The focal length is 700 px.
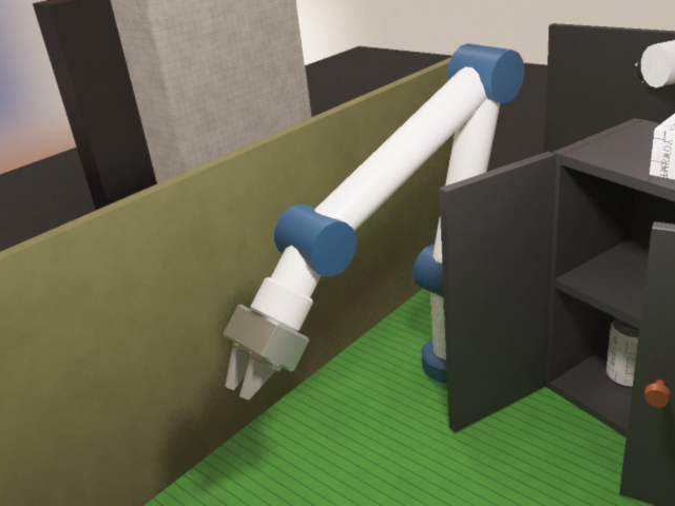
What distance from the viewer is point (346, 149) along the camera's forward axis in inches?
50.32

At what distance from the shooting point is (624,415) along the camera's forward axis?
98.9 centimetres

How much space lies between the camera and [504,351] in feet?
3.273

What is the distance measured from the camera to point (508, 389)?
1.037 metres

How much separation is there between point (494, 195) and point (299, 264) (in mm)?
259

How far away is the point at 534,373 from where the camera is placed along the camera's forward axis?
1.052m

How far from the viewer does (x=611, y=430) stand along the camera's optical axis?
3.233 feet

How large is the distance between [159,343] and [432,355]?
0.428 meters

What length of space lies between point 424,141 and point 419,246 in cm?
64.7

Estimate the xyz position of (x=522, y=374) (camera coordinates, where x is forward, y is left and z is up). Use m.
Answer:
(1.039, -0.279, -0.183)

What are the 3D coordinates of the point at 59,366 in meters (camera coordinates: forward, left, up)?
(0.955, 0.372, -0.152)

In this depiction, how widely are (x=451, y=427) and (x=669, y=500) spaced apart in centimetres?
30.1

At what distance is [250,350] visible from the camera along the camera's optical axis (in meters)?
0.843

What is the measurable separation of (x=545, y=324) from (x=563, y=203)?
7.63 inches

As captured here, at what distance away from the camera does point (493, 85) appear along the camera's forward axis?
0.934m

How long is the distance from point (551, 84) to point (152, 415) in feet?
3.621

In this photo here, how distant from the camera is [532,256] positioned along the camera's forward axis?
94.7 centimetres

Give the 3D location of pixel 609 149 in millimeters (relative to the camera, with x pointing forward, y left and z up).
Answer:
(888, -351, 134)
